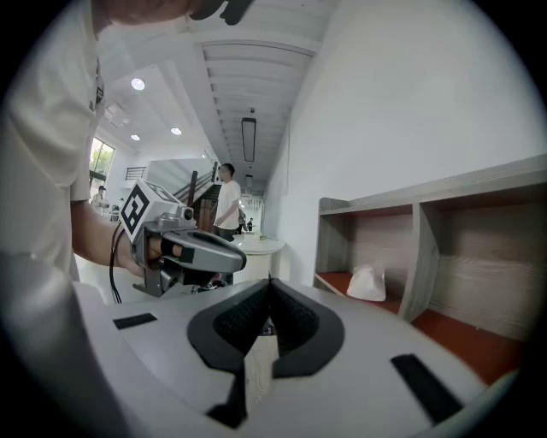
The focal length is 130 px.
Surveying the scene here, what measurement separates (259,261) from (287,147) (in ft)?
5.166

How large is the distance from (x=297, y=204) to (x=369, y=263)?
0.809 metres

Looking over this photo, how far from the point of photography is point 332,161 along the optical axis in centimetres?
61.1

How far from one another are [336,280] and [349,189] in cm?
34.8

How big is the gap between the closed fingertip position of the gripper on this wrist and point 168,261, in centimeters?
16.1

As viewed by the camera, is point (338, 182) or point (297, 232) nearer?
point (338, 182)

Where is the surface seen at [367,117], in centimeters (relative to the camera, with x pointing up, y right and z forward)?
(37.0, 35.0, 35.4)

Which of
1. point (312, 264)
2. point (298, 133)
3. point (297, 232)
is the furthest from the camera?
point (298, 133)

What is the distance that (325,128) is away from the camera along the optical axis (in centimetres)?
67.9

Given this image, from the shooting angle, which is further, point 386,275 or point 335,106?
point 335,106

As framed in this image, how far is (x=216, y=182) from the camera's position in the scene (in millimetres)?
6018

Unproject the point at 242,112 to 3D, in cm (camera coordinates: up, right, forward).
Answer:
(168.3, -52.5, 174.5)

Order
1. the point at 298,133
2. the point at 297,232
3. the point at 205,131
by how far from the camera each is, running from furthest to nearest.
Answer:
the point at 205,131 > the point at 298,133 > the point at 297,232

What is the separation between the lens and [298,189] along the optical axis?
1114 mm

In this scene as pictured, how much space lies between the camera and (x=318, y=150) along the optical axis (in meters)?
0.775

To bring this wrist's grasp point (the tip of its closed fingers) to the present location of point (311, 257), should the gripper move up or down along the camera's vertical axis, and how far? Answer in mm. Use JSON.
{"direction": "down", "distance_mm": 202}

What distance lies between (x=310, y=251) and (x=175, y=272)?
0.738 metres

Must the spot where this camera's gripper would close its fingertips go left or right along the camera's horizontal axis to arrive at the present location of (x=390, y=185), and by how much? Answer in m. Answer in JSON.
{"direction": "right", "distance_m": 0.341}

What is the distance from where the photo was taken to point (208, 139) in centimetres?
209.0

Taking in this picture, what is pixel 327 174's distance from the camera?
2.144 ft

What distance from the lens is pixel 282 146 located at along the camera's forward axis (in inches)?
85.42

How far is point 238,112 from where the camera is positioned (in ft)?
5.710

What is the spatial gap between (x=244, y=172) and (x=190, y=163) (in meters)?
2.141

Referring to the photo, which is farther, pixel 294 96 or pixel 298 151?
pixel 294 96

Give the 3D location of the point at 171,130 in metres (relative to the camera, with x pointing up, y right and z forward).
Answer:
(2.096, -2.536, 2.320)

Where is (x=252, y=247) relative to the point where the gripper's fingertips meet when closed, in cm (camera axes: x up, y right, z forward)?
(-19.8, -16.4, 87.7)

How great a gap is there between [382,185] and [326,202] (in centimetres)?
19.3
